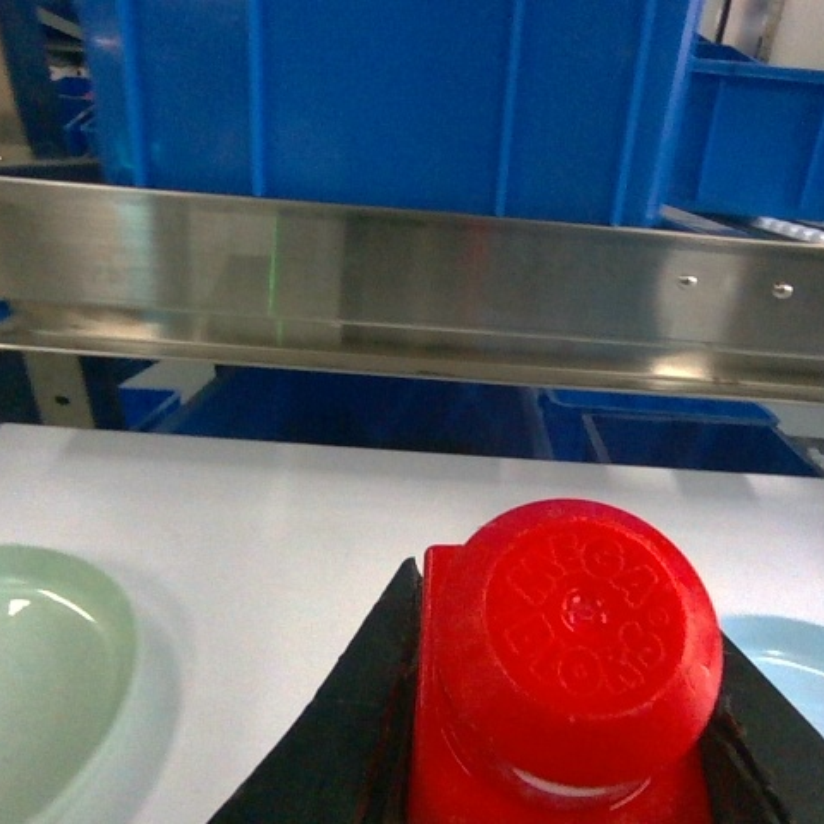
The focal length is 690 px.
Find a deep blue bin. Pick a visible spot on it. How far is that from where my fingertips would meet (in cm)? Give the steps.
Where the fingertips would meet: at (524, 586), depth ≈ 10.1 cm
Deep blue bin: at (483, 107), depth ≈ 35.9 cm
Forward = object depth - fingertip depth = 35.9 - 10.1 = 25.8 cm
Right of the fingertips ≈ 0.2 cm
Down from the fingertips ≈ -19.2 cm
Straight-line distance = sqrt(forward^2 + right^2 + down^2) = sqrt(25.8^2 + 0.2^2 + (-19.2)^2) = 32.2 cm
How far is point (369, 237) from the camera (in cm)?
36.9
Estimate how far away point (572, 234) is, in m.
0.37
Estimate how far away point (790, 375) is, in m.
0.44
